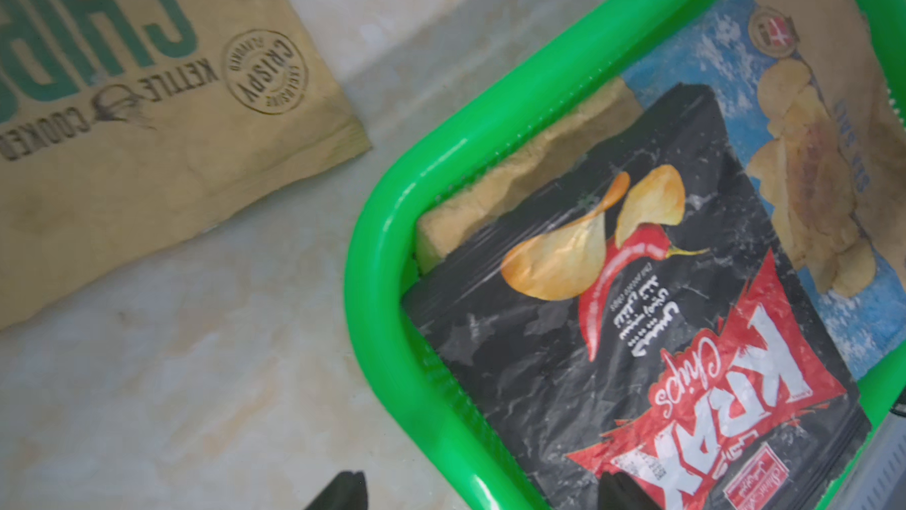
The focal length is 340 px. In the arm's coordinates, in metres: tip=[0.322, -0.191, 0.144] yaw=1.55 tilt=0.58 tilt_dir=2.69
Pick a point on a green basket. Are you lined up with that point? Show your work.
Green basket: pixel (422, 396)
Going straight down, the gripper lands at: (446, 431)
Offset right in the picture ≈ -0.008 m
Offset up in the picture ≈ 0.014 m
Picture right, in the arm's axes = (cos(yaw), sin(yaw)) = (cos(1.55), sin(1.55)) = (0.021, 1.000)
Picture up, in the arm's axes = (-sin(yaw), cos(yaw)) = (-1.000, 0.021)
Move = offset right * picture right + offset up * picture up = -0.008 * (0.021, 1.000) + 0.014 * (-1.000, 0.021) = (-0.014, -0.008) m
Goal = tip + move = (0.322, -0.191) + (-0.014, -0.008) = (0.308, -0.199) m
Length of the move = sqrt((-0.014)^2 + (-0.008)^2) = 0.016 m
Lined up (within 0.02 m)? 0.016 < 0.02, so yes
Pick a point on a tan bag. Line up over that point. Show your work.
Tan bag: pixel (156, 85)
Going straight down, the gripper lands at: (446, 431)
Offset right in the picture ≈ -0.139 m
Offset up in the picture ≈ 0.156 m
Picture right, in the arm's axes = (cos(yaw), sin(yaw)) = (cos(1.55), sin(1.55)) = (0.021, 1.000)
Picture up, in the arm's axes = (-sin(yaw), cos(yaw)) = (-1.000, 0.021)
Move = offset right * picture right + offset up * picture up = -0.139 * (0.021, 1.000) + 0.156 * (-1.000, 0.021) = (-0.159, -0.136) m
Goal = tip + move = (0.322, -0.191) + (-0.159, -0.136) = (0.163, -0.327) m
Length of the move = sqrt((-0.159)^2 + (-0.136)^2) = 0.209 m
Lined up before the move (within 0.02 m)? 0.209 >= 0.02, so no
